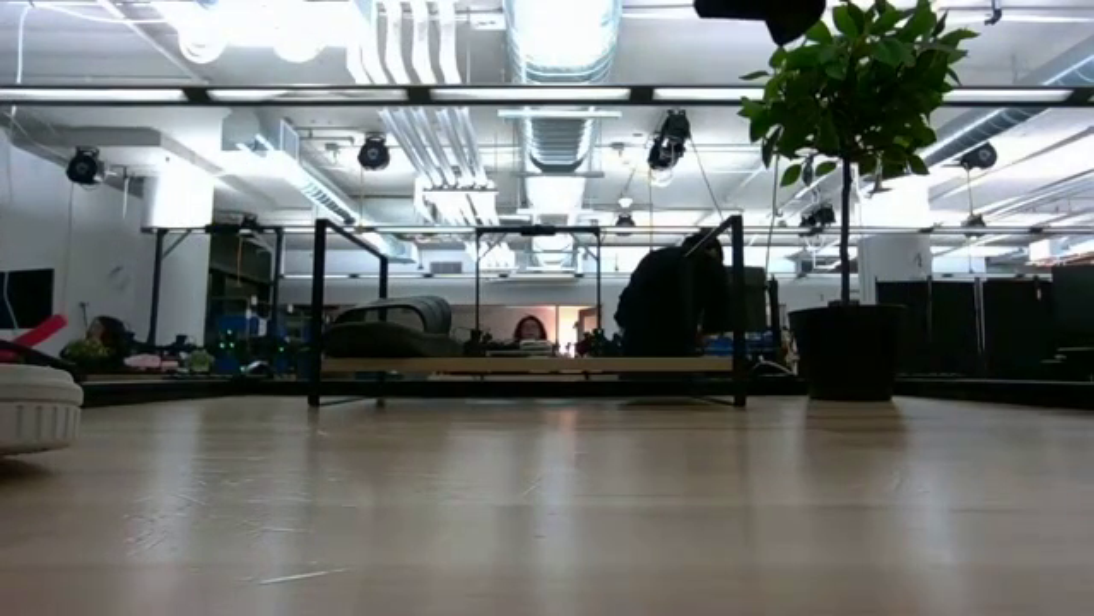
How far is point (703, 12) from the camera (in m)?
0.344
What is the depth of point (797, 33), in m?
0.400
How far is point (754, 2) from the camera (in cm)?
34.6
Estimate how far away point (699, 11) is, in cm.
34.4
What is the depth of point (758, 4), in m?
0.347
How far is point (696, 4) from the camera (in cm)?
34.4
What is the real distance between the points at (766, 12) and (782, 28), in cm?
8.1
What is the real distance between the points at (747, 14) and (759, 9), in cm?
0.7
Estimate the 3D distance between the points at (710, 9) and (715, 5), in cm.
0.4
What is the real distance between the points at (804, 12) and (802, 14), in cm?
0.3
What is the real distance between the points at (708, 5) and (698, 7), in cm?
0.6
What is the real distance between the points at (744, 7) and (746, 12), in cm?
0.3
